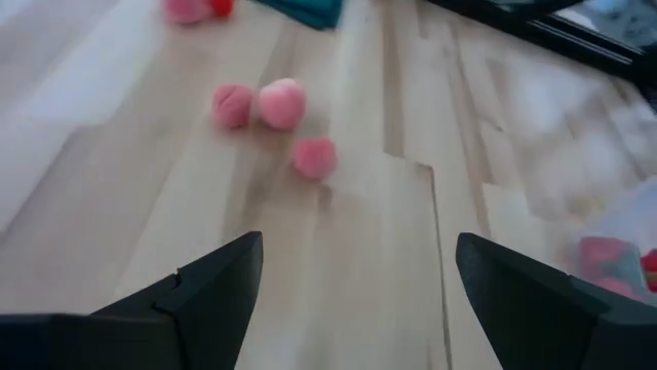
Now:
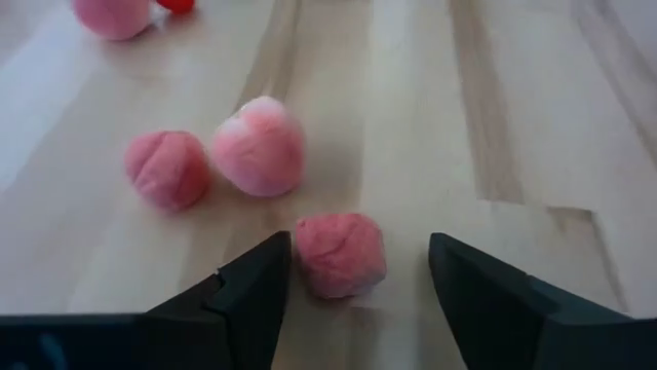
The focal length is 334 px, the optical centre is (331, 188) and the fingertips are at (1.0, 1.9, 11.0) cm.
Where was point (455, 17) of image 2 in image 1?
[385, 61]
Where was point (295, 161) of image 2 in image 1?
[300, 113]
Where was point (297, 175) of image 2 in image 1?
[299, 121]
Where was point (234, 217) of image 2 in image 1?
[262, 137]
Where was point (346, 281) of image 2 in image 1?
[319, 168]
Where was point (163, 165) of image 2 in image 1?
[236, 102]
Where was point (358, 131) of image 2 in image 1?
[328, 108]
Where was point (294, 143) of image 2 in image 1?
[302, 104]
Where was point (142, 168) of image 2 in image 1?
[223, 101]
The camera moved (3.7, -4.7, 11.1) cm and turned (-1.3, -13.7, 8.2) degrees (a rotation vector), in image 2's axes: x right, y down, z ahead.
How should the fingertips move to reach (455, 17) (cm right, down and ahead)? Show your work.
Same point in image 1: (385, 61)
Lens distortion: small, but the point shifts too little to triangulate reliably
Estimated depth ~ 18.7 cm
Right of the camera = (x - centre x) * depth / focal length = (455 - 331) * 18.7 / 334 = 6.9 cm
Down from the camera = (y - centre y) * depth / focal length = (17 - 188) * 18.7 / 334 = -9.6 cm
From the fingertips = (right, down, depth) - fingertips = (6.9, -9.6, 18.7) - (1.0, 1.9, 11.0) = (5.9, -11.5, 7.7) cm
If I closed now, would that point be between the fingertips? no
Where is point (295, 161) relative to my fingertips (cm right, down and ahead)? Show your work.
Same point in image 1: (300, 113)
Lens distortion: small
Without the rotation = (300, 113) rotated by (1.3, 13.7, -8.2) degrees = (369, 104)
Parallax in x = 369 - 295 = 74 px
Pixels from centre = 369 - 331 = 38 px
Depth = (focal length * move right - pixels from centre * move ahead) / parallax = (334 * 3.7 - 38 * 11.1) / 74 = (1235.8 - 421.8) / 74 = 814 / 74 = 11.0 cm
Right of the camera = (x - centre x) * depth / focal length = (295 - 331) * 11.0 / 334 = -1.2 cm
Down from the camera = (y - centre y) * depth / focal length = (161 - 188) * 11.0 / 334 = -0.9 cm
From the fingertips = (right, down, depth) - fingertips = (-1.2, -0.9, 11.0) - (1.0, 1.9, 11.0) = (-2.2, -2.8, 0.0) cm
If I closed now, would that point be between the fingertips? no
